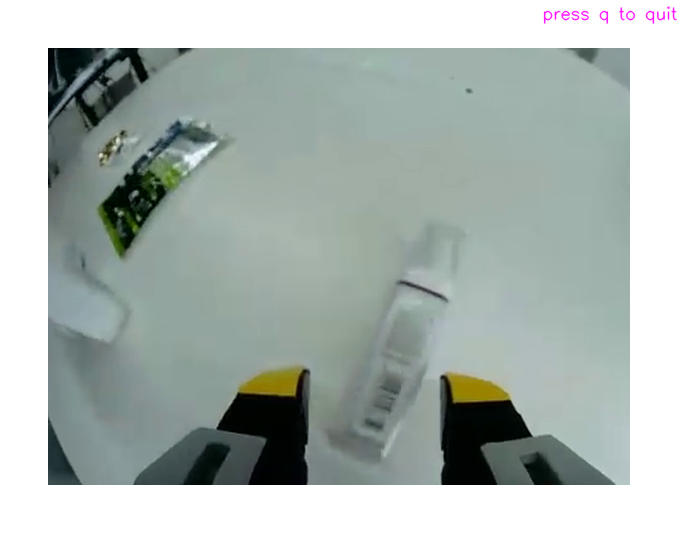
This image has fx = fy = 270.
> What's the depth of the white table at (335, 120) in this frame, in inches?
8.9 in
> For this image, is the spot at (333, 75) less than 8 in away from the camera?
No
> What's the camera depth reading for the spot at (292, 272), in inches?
6.6 in
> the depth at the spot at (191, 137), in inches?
9.6 in
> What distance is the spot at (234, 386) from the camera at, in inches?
5.5 in
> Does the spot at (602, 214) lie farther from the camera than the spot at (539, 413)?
Yes
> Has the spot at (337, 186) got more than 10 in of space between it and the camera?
No
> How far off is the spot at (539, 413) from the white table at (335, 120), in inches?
11.0 in
